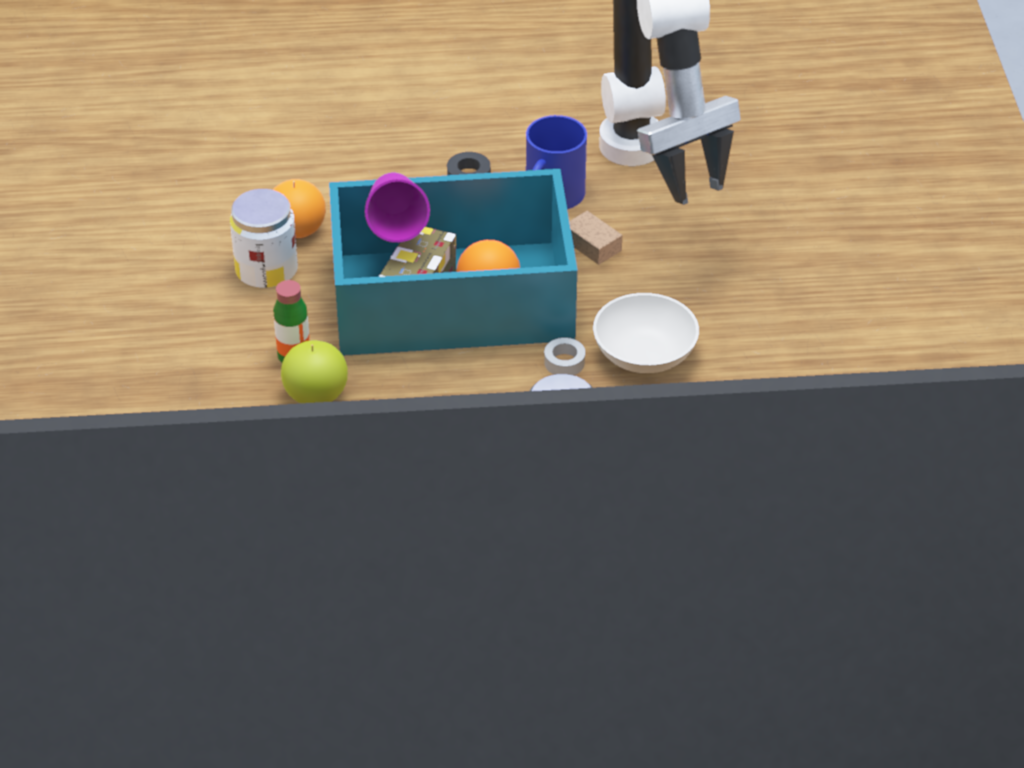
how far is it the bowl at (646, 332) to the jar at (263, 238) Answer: 0.50 meters
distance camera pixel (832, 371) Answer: 2.96 meters
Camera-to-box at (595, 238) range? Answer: 3.10 meters
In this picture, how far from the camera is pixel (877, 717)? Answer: 2.86 meters
